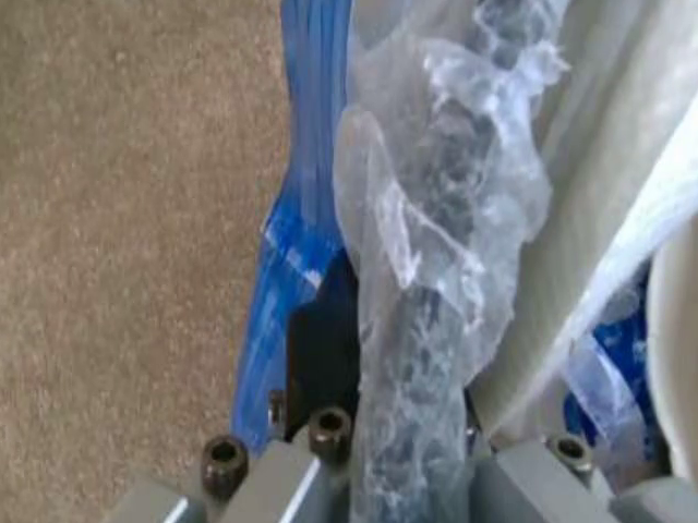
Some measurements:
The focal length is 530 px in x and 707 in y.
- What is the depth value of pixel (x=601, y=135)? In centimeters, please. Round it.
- Pixel (x=601, y=135) sits about 10 cm away.
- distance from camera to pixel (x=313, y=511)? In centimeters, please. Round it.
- Roughly 9 cm from the viewpoint.
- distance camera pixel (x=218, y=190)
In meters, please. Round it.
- It's 0.41 m away.
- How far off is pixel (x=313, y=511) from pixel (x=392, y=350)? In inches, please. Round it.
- Straight line: 1 in.
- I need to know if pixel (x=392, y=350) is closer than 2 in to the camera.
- no
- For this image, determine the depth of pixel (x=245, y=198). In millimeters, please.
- 411 mm, roughly.
